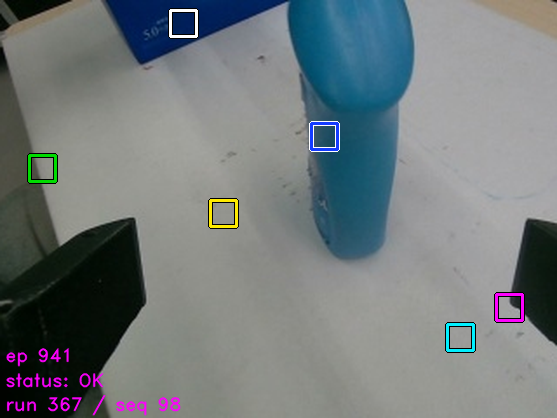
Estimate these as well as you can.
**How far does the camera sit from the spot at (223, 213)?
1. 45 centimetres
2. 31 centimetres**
2. 31 centimetres

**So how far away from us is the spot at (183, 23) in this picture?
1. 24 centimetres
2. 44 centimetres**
2. 44 centimetres

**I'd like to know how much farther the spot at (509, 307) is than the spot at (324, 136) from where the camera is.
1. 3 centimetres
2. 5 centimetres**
2. 5 centimetres

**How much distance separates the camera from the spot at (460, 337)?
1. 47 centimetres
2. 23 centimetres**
2. 23 centimetres

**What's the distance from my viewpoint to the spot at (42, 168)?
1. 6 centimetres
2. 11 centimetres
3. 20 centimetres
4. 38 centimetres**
4. 38 centimetres

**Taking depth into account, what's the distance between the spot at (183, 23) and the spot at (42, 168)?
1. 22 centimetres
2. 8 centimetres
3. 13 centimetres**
1. 22 centimetres

